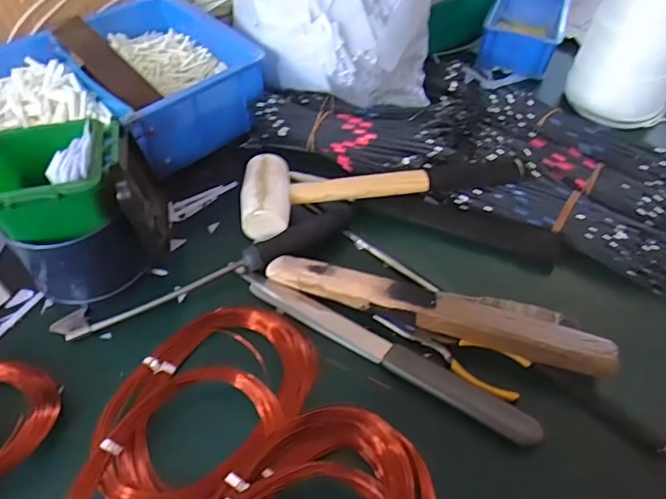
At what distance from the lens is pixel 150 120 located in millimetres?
478

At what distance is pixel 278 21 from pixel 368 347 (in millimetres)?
338

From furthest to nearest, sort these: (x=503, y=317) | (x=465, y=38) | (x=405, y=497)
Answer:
1. (x=465, y=38)
2. (x=503, y=317)
3. (x=405, y=497)

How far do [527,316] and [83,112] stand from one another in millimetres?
461

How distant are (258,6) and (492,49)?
310mm

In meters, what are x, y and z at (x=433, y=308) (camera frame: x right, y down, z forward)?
(0.078, 0.046, 0.385)

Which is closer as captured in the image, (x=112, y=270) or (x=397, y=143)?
(x=112, y=270)

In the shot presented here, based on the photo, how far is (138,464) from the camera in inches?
13.16

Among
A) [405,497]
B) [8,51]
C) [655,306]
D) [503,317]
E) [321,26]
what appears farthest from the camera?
[8,51]

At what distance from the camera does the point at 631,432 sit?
0.34 m

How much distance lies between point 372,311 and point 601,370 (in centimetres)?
17.2

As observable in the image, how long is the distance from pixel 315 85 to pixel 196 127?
13.1cm

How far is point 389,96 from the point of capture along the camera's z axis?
0.54 m

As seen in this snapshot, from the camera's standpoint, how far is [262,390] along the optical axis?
1.174ft

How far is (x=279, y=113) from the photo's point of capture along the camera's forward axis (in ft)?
1.74

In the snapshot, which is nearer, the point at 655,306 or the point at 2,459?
the point at 2,459

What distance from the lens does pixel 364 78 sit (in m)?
0.52

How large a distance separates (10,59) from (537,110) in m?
0.56

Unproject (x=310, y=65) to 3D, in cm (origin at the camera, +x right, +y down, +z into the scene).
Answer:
(-2.3, -18.7, 52.3)

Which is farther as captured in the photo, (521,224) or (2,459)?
(521,224)

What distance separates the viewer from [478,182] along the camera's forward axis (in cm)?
48.1

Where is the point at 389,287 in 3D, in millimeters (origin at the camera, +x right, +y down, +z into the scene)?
(46, 31, 404)

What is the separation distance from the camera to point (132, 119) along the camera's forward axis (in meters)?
0.46
